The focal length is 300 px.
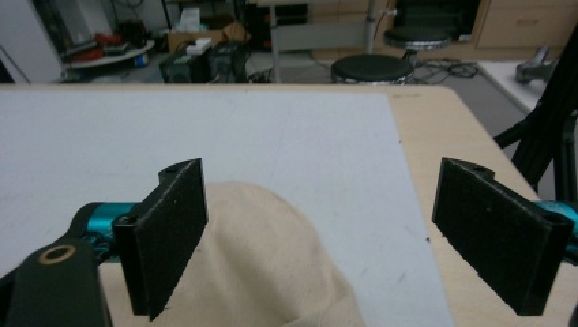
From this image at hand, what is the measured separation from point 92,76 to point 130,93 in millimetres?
2639

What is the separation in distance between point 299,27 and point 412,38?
71.2cm

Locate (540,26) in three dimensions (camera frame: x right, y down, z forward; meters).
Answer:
(1.904, -1.035, 2.230)

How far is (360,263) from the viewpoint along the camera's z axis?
193 millimetres

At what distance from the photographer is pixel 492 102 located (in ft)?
6.159

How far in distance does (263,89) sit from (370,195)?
10.29 inches

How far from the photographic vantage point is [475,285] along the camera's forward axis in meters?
0.193

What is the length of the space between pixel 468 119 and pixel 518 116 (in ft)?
5.756

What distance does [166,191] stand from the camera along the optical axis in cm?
7.6

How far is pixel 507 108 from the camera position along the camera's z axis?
1811 mm

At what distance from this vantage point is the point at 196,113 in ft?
1.257

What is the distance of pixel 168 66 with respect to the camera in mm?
1568

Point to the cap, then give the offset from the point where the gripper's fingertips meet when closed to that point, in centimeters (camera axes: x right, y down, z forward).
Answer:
[263, 266], offset (-2.1, 4.5, 3.6)

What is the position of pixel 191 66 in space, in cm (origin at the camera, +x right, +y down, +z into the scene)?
(-52.5, -52.4, 159.4)

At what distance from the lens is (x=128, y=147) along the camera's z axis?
323mm

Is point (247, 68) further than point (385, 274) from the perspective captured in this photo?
Yes

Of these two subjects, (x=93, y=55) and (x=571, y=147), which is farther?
(x=93, y=55)

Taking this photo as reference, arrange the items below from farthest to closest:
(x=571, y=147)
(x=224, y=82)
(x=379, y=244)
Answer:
(x=224, y=82) → (x=571, y=147) → (x=379, y=244)
